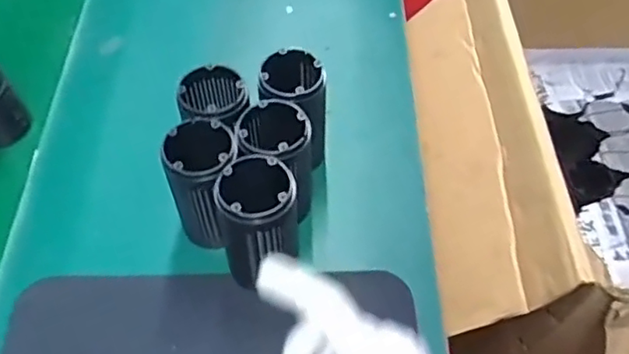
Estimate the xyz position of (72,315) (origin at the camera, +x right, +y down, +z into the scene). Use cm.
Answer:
(-17.4, 9.9, 43.5)

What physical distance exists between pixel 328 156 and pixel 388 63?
0.128m

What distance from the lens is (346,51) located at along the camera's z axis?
0.626 m

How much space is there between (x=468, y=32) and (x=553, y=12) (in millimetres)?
244

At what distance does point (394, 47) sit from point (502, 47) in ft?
0.401

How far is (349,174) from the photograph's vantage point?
53.5cm

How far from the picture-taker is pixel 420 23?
0.665m

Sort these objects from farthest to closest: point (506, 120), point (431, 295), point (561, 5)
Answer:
point (561, 5) → point (506, 120) → point (431, 295)

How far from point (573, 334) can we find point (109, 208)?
0.423 metres

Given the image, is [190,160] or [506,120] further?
[506,120]

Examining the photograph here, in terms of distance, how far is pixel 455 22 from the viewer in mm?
620

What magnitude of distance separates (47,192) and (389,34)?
0.369 metres

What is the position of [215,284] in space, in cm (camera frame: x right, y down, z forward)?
(-7.6, 8.2, 46.4)

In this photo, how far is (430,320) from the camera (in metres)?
0.455

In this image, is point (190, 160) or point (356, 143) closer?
point (190, 160)

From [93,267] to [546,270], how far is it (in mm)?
379

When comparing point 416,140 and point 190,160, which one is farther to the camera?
point 416,140

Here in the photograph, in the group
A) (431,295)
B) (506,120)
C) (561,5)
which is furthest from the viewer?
(561,5)

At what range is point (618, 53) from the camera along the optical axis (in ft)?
2.482

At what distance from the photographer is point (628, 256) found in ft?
1.996

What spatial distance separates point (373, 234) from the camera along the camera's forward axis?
0.496 m

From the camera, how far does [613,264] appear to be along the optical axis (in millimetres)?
609

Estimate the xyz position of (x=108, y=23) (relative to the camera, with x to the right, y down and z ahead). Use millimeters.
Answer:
(-219, -163, 642)
